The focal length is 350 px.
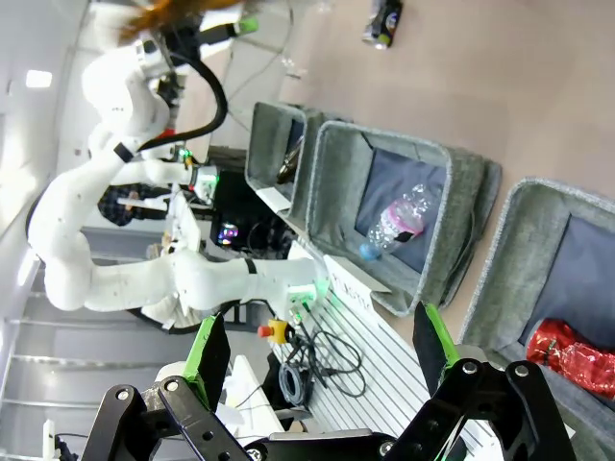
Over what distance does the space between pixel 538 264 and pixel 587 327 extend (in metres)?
0.095

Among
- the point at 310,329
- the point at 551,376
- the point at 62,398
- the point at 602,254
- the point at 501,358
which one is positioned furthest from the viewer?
the point at 62,398

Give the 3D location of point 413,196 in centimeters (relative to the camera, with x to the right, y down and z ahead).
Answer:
(16.5, -6.3, 52.7)

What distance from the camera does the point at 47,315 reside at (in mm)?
2989

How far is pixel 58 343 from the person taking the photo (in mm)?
2762

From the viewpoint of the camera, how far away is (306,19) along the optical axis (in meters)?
0.883

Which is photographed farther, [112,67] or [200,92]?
[200,92]

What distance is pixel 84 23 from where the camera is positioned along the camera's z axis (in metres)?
4.022

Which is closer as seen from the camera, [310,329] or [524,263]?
[524,263]

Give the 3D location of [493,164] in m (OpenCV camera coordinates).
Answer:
(0.244, -0.095, 0.410)

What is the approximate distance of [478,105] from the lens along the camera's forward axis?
1.426 feet

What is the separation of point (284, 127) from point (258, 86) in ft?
3.857

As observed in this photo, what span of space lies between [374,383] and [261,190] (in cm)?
53.8

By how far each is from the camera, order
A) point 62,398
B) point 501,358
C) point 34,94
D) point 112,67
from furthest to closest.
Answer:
point 34,94 → point 62,398 → point 112,67 → point 501,358

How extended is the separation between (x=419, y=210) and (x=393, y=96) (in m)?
0.230

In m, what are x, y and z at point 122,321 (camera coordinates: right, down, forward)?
(-2.093, 0.954, 3.511)

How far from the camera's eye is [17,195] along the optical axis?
3.040 m

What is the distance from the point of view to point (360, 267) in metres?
0.593

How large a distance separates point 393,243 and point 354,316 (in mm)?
382

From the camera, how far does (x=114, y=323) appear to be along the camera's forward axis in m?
3.432

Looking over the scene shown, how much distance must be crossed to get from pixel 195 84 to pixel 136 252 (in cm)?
321.8

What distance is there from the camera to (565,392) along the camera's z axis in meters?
0.290

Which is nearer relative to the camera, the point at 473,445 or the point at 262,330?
the point at 473,445
